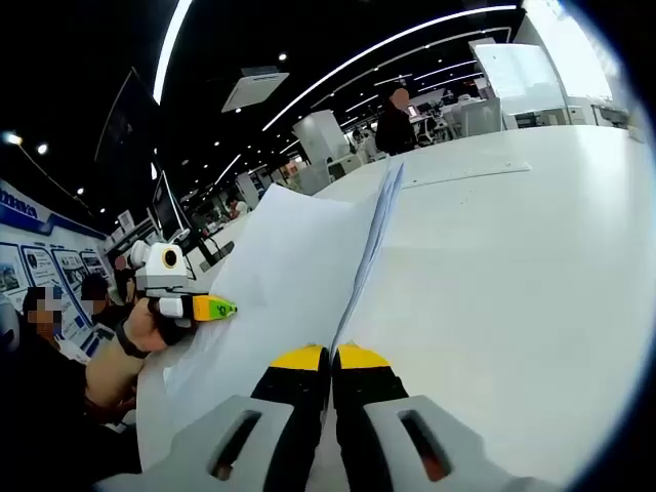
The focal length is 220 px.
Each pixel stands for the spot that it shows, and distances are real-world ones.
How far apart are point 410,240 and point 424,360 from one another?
5.70 inches

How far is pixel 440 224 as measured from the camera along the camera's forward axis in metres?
0.219

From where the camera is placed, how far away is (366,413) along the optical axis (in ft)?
0.178

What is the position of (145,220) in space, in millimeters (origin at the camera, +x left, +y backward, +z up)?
(3924, -3351, 602)

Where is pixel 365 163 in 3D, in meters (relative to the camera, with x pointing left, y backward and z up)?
(-0.617, -3.369, 1.427)

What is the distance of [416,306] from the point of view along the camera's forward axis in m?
0.140

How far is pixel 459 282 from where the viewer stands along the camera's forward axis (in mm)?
137

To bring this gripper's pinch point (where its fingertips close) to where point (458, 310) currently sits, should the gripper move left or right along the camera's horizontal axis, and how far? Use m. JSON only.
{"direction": "right", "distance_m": 0.073}

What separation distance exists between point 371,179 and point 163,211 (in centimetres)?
83.4

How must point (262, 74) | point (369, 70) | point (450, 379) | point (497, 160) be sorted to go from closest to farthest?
point (450, 379) < point (497, 160) < point (262, 74) < point (369, 70)

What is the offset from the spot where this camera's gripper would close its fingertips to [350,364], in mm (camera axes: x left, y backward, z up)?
(2, 42, 4)

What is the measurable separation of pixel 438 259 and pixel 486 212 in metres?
0.096

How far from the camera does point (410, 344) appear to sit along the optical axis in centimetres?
11.6

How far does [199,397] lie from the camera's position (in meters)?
0.133

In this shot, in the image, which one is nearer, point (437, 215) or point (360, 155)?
point (437, 215)

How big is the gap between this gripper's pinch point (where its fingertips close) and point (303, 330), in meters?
0.047

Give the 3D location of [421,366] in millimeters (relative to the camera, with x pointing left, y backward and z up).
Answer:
(-52, -98, -65)

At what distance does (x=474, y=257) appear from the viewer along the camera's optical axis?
0.149 meters

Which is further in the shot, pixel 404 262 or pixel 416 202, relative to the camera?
pixel 416 202

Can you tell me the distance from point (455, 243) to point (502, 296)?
83 mm

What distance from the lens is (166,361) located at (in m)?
0.215

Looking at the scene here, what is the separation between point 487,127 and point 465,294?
1079 millimetres

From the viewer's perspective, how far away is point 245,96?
2.630 metres

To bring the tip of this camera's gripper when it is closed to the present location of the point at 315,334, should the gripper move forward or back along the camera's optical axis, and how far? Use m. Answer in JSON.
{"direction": "forward", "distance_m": 0.026}

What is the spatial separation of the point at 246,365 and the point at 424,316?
0.482 ft

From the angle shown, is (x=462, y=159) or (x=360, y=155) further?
(x=360, y=155)

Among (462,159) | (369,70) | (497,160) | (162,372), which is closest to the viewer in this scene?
(162,372)
